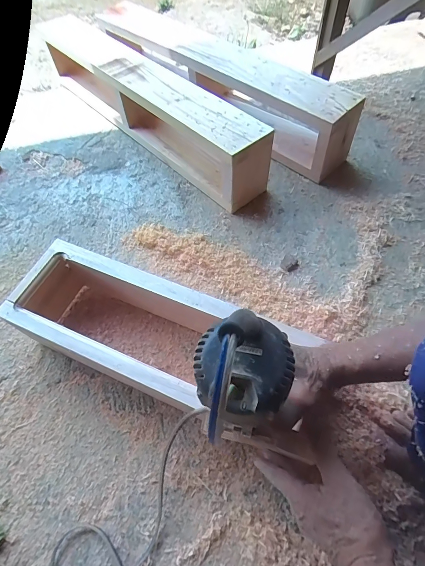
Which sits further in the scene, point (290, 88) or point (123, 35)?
point (123, 35)

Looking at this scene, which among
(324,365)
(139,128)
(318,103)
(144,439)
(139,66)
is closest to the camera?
(324,365)

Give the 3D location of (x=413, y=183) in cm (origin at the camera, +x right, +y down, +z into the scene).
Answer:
(44.6, -22.0, 72.3)

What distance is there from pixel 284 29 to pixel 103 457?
1658mm

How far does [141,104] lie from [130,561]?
0.803 m

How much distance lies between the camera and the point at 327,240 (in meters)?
0.653

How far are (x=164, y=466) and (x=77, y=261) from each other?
1.103 feet

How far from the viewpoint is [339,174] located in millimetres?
732

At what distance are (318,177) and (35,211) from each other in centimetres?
64.8

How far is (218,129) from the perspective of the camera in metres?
0.619

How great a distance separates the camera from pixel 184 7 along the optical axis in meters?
1.524

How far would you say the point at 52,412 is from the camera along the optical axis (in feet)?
1.709

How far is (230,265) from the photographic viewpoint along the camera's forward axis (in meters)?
0.634

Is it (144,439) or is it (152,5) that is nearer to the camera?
(144,439)

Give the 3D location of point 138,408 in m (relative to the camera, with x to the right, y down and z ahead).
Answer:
(-0.117, 0.198, 0.514)

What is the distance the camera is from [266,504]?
1.437 feet

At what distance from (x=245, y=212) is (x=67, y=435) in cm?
53.4

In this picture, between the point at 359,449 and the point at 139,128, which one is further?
the point at 139,128

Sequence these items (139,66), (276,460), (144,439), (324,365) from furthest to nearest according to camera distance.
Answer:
(139,66)
(144,439)
(276,460)
(324,365)

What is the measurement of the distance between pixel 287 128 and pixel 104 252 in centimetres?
52.6

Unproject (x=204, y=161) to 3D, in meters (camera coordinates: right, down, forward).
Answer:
(-0.019, -0.278, 0.746)

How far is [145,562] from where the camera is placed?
0.415 meters

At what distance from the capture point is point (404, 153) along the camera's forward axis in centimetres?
77.8
